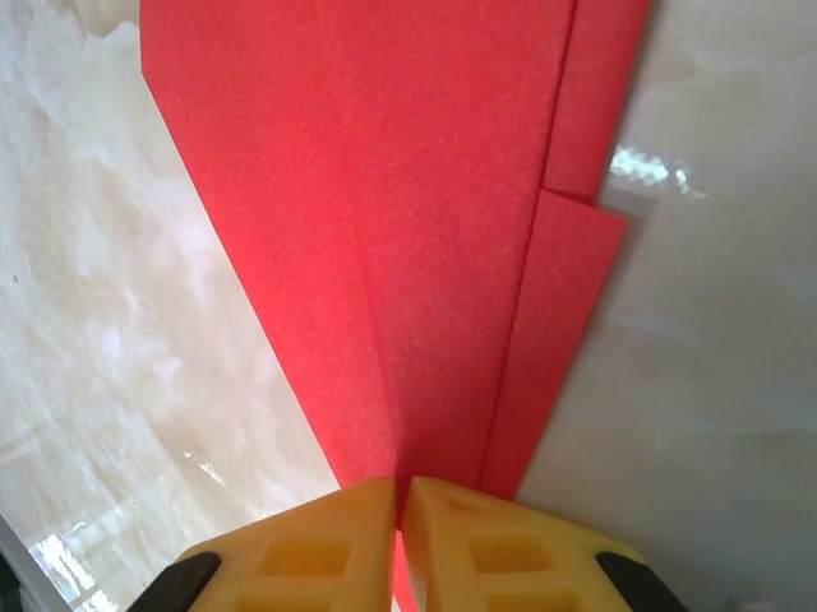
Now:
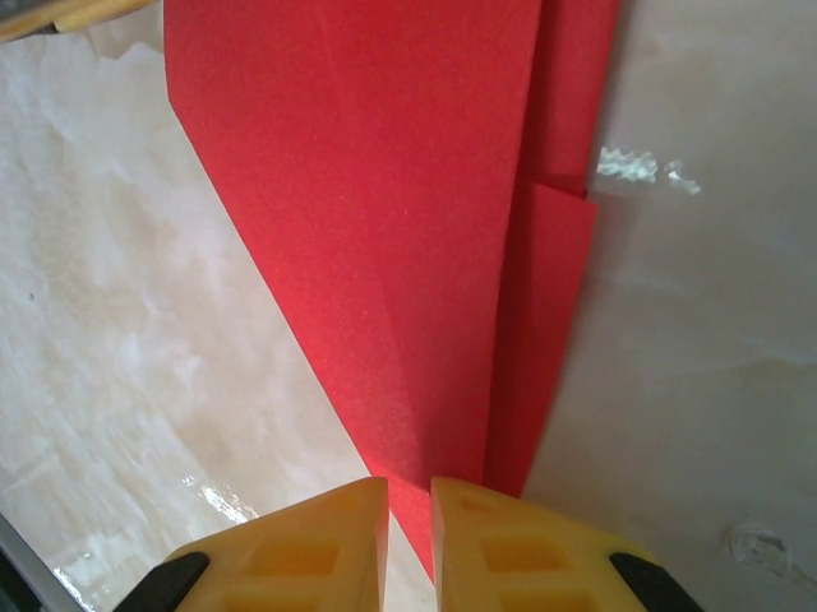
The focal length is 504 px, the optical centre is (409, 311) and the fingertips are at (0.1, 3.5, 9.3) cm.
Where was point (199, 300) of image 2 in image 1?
[181, 300]
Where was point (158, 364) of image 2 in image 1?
[139, 361]
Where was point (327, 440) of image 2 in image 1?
[304, 456]
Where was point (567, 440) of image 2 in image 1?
[555, 485]
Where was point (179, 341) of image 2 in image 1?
[160, 340]
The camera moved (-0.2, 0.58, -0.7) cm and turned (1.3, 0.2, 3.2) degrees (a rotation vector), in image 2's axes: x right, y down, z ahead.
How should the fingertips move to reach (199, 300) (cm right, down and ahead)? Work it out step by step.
In image 1: (181, 300)
Lens distortion: small
With the camera's turn undone = (181, 300) rotated by (-1.3, -0.2, -3.2) degrees = (179, 324)
Disparity in y = 324 - 300 = 24 px
Pixels from centre = 324 - 311 = 13 px
Depth = (focal length * move down - pixels from centre * move ahead) / disparity = (504 * 0.58 - 13 * (-0.7)) / 24 = (292.32 - (-9.1)) / 24 = 301.42 / 24 = 12.6 cm
Right of the camera = (x - centre x) * depth / focal length = (199 - 409) * 12.6 / 504 = -5.2 cm
Down from the camera = (y - centre y) * depth / focal length = (300 - 311) * 12.6 / 504 = -0.3 cm
From the fingertips = (right, down, depth) - fingertips = (-5.2, -0.3, 12.6) - (0.1, 3.5, 9.3) = (-5.3, -3.8, 3.3) cm
Would the fingertips close on that exact spot? no
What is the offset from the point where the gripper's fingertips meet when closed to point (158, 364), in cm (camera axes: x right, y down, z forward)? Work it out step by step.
In image 1: (139, 361)
Lens distortion: small
With the camera's turn undone = (139, 361) rotated by (-1.3, -0.2, -3.2) degrees = (140, 388)
Disparity in y = 388 - 364 = 24 px
Pixels from centre = 388 - 311 = 77 px
Depth = (focal length * move down - pixels from centre * move ahead) / disparity = (504 * 0.58 - 77 * (-0.7)) / 24 = (292.32 - (-53.9)) / 24 = 346.22 / 24 = 14.4 cm
Right of the camera = (x - centre x) * depth / focal length = (158 - 409) * 14.4 / 504 = -7.2 cm
Down from the camera = (y - centre y) * depth / focal length = (364 - 311) * 14.4 / 504 = 1.5 cm
From the fingertips = (right, down, depth) - fingertips = (-7.2, 1.5, 14.4) - (0.1, 3.5, 9.3) = (-7.3, -2.0, 5.1) cm
Would the fingertips close on that exact spot? no
